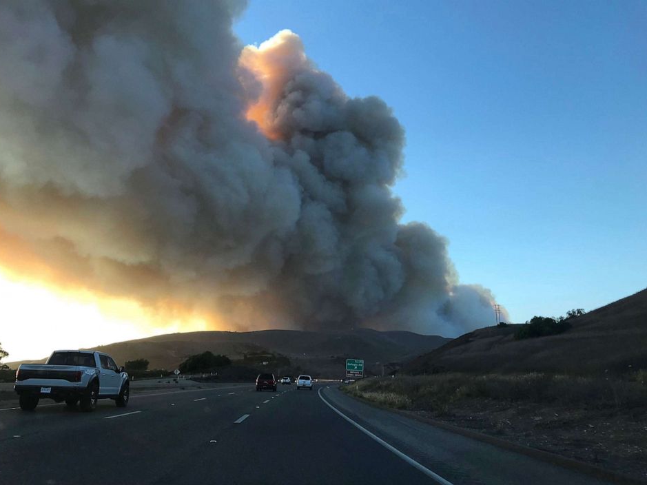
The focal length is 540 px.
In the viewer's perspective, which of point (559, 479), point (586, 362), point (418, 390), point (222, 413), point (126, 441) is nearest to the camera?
point (559, 479)

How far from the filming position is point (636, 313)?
42.1 metres

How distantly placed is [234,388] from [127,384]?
24257mm

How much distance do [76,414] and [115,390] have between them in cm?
265

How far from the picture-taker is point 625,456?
8161mm

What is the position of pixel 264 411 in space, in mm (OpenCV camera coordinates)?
(-1769, 5051, 15967)

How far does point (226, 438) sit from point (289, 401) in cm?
1250

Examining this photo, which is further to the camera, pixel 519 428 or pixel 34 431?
pixel 519 428

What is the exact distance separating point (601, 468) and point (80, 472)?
652 centimetres

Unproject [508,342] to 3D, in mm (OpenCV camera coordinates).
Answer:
(18856, 10219, 54583)

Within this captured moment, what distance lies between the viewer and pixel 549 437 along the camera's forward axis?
1073cm

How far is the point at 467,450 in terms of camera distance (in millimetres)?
9284

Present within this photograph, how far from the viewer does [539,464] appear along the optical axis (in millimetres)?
8006

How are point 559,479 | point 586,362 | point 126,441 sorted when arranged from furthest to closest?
point 586,362, point 126,441, point 559,479

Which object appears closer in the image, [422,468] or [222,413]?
[422,468]

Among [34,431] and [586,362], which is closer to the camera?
[34,431]

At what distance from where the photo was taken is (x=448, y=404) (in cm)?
1952

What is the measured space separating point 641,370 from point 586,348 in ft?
60.7

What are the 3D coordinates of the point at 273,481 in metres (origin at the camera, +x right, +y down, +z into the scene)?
(-0.57, 2.73, 6.11)

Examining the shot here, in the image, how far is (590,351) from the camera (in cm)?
3630

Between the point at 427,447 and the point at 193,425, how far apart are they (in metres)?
5.02

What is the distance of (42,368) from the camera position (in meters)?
13.1

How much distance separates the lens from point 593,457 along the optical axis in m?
8.20
